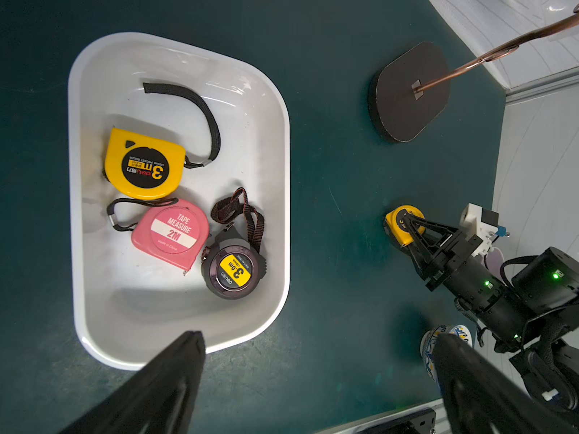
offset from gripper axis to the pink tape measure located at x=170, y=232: left by 0.14 m and down by 0.03 m
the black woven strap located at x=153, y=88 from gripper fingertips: 0.26 m
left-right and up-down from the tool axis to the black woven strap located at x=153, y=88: left by 0.16 m and up by 0.08 m
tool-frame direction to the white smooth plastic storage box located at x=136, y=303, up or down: down
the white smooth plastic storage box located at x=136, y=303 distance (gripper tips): 0.23 m
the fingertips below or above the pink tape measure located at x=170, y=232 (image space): below
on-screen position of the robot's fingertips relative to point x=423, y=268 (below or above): below
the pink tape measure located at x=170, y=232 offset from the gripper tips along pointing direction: 0.14 m
